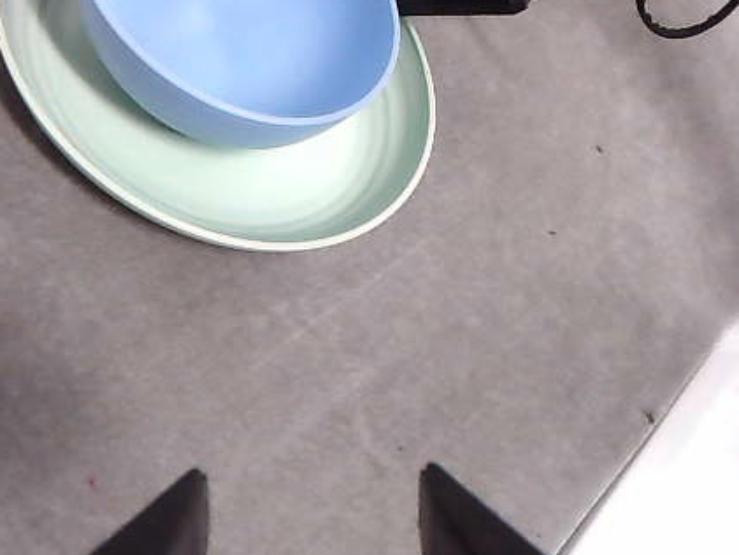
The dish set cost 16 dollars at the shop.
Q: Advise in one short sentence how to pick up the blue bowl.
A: Grip the bowl by its rim with one finger inside and one outside, then lift it straight up.
Q: Tell me the distance from the viewpoint to the bowl at column 236, row 6. No need to be exact.
A: 0.38 meters
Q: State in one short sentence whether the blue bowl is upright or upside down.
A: The blue bowl is upright, with its open side facing up.
Q: Next: the point at column 536, row 23 or the plate at column 271, row 185, which is closer to the camera?
A: the plate at column 271, row 185
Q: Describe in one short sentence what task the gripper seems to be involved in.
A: The gripper seems to be handling or stacking dishes on a grey surface.
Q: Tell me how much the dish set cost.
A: 16 dollars
Q: Any idea how far the bowl at column 236, row 6 is from the point at column 671, row 313? No need to be exact.
A: 0.29 meters
